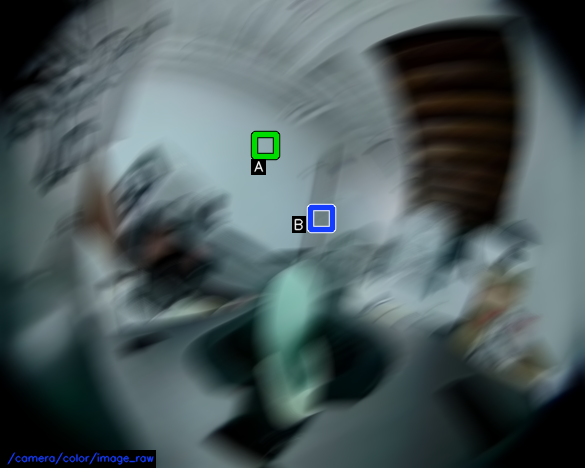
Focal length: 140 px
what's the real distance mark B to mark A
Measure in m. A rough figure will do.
1.5 m

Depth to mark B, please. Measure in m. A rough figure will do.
2.4 m

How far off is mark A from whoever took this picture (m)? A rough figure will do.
1.6 m

